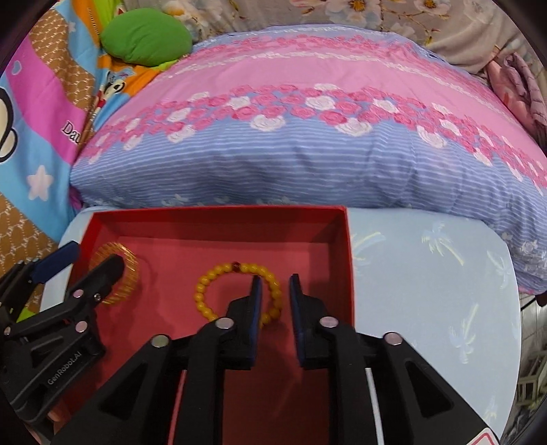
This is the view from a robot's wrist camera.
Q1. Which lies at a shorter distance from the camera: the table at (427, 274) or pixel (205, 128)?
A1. table at (427, 274)

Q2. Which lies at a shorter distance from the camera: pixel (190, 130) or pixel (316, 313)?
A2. pixel (316, 313)

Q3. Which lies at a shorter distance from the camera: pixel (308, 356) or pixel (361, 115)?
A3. pixel (308, 356)

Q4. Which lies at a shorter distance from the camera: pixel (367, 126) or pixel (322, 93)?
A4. pixel (367, 126)

